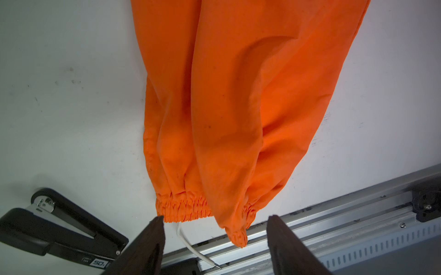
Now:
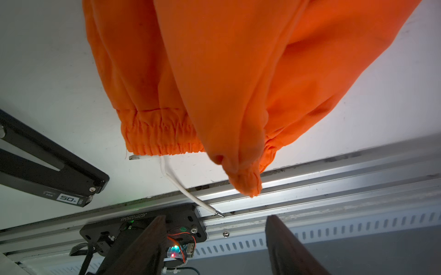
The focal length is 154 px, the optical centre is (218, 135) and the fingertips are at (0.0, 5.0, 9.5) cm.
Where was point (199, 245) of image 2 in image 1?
out of view
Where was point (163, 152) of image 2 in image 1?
[185, 219]
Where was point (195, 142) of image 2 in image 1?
[205, 210]
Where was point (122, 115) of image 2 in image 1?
[162, 197]
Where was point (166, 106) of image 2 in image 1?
[189, 190]
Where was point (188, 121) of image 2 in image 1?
[203, 199]
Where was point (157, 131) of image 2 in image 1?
[182, 206]
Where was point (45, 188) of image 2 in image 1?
[84, 255]
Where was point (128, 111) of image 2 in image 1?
[167, 195]
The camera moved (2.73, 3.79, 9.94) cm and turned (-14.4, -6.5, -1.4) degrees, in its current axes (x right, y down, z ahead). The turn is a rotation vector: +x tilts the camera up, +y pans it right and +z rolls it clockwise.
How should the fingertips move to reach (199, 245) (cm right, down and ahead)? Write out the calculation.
In image 1: out of view, so can't triangulate
Depth: about 26.7 cm
Right of the camera: about -3.3 cm
Down from the camera: about 17.8 cm
From the fingertips = (right, down, depth) - fingertips = (-3.3, 17.8, 26.7) - (0.0, 5.0, 9.5) = (-3.3, 12.8, 17.2) cm
Is that point where the fingertips would close? no
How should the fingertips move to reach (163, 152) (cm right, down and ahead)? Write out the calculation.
In image 1: (185, 219)
Lens distortion: small
Corrected for the turn = (185, 219) rotated by (14.4, 6.5, 1.4) degrees = (204, 173)
Parallax in x = 204 - 163 = 41 px
Pixels from centre = 204 - 218 = -14 px
Depth = (focal length * move right - pixels from centre * move ahead) / parallax = (154 * 2.73 - (-14) * 9.94) / 41 = (420.42 - (-139.16)) / 41 = 559.58 / 41 = 13.6 cm
Right of the camera = (x - centre x) * depth / focal length = (163 - 218) * 13.6 / 154 = -4.9 cm
Down from the camera = (y - centre y) * depth / focal length = (152 - 135) * 13.6 / 154 = 1.5 cm
From the fingertips = (right, down, depth) - fingertips = (-4.9, 1.5, 13.6) - (0.0, 5.0, 9.5) = (-4.9, -3.5, 4.1) cm
Is that point where the fingertips would close? no
